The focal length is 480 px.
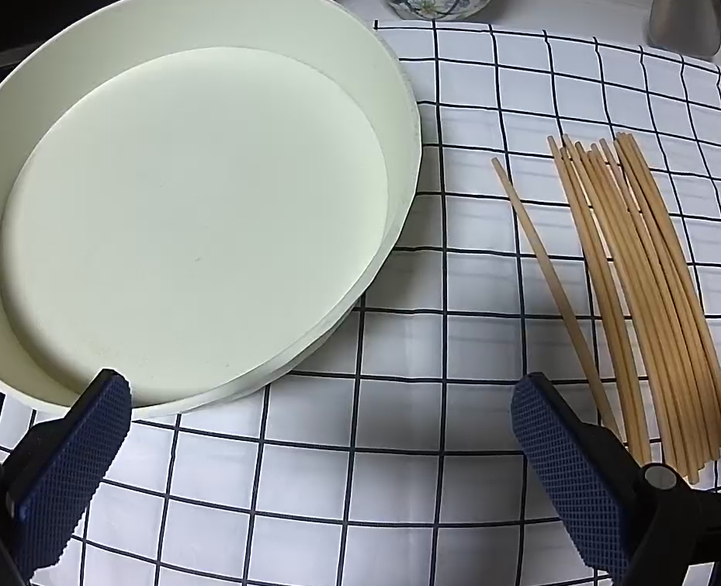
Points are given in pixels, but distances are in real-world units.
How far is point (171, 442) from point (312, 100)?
225 millimetres

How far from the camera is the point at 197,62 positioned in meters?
0.303

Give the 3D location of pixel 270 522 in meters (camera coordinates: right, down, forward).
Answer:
(-0.043, 0.118, 0.220)

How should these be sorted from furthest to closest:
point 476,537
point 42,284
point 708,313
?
1. point 708,313
2. point 42,284
3. point 476,537

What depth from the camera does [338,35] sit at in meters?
0.261

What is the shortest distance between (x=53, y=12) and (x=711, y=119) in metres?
0.618

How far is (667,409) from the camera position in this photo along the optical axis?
0.790 feet

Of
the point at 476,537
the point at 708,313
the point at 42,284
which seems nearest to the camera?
the point at 476,537

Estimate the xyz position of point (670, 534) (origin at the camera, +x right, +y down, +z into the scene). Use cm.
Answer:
(5.0, 4.0, 5.7)

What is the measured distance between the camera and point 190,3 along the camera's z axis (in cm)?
27.4

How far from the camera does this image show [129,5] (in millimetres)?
262

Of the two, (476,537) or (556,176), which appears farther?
(556,176)

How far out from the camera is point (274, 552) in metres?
0.214

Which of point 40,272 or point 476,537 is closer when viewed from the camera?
point 476,537

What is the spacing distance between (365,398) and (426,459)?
0.046m

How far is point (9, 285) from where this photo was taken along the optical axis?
0.788ft

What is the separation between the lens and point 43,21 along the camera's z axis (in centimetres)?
32.7

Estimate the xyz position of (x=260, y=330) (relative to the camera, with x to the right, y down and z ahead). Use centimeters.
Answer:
(-5.0, 1.9, 23.6)

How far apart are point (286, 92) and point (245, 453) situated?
0.225 meters

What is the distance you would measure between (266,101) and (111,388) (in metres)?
0.246

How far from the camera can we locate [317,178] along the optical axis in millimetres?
270

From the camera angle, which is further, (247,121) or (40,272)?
(247,121)

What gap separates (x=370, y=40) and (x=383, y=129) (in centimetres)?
5.3
